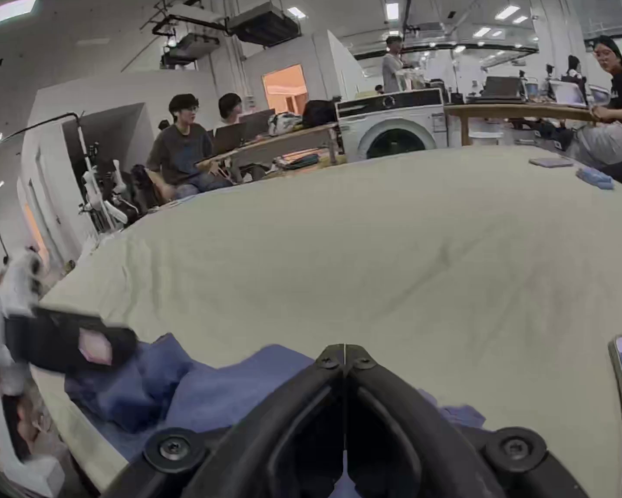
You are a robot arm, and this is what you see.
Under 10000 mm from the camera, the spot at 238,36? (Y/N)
Y

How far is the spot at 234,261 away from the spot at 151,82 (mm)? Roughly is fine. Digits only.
5782

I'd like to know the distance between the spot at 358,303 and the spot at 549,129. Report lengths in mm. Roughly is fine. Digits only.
5250

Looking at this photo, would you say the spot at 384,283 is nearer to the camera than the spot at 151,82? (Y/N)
Y

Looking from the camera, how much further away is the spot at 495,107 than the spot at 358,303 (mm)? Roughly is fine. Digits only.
615

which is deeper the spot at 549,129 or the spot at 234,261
spot at 549,129

